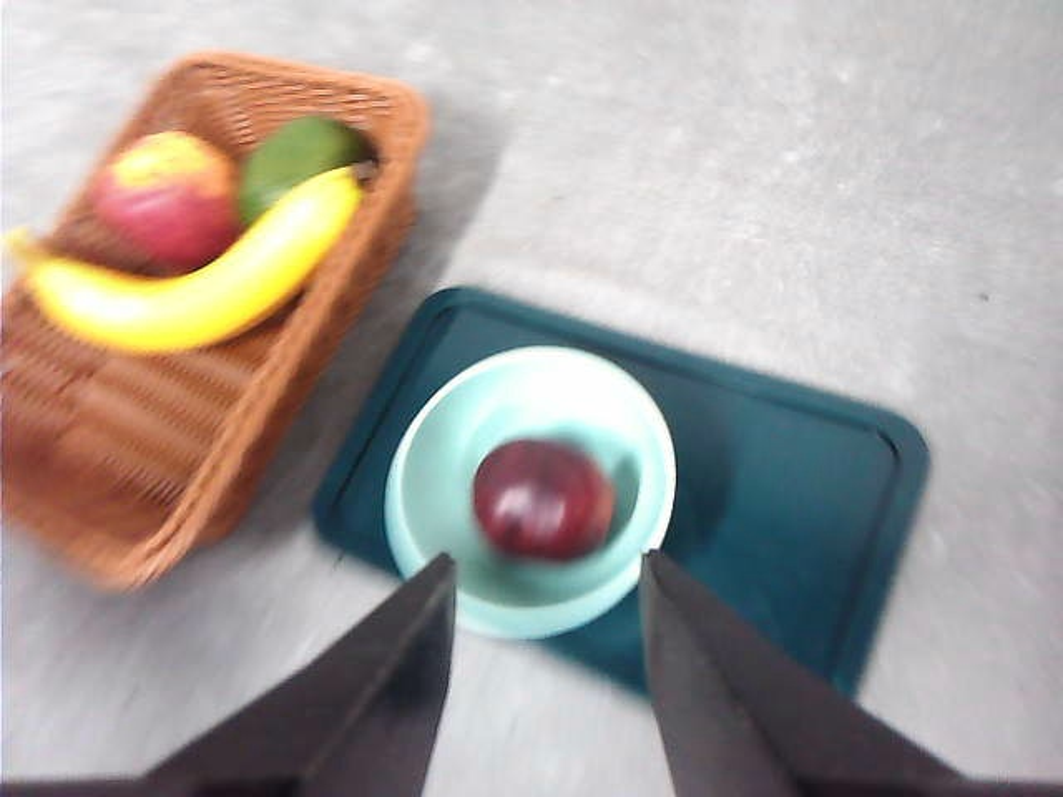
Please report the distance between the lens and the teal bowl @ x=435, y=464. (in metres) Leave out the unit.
0.340
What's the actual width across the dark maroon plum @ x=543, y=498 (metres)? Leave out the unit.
0.061
